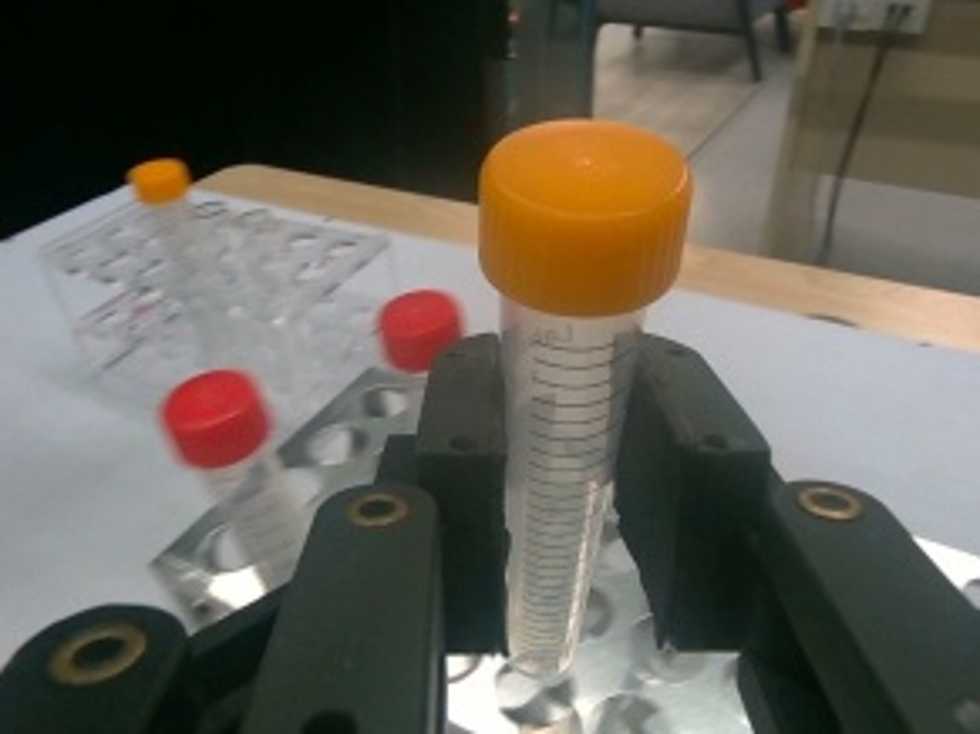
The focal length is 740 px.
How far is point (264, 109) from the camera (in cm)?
132.3
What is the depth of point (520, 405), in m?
0.086
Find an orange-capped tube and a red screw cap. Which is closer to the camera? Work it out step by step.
Orange-capped tube: pixel (584, 180), depth ≈ 6.8 cm
Red screw cap: pixel (213, 409), depth ≈ 15.0 cm
Depths: 6.8 < 15.0
Closer: orange-capped tube
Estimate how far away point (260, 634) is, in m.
0.069
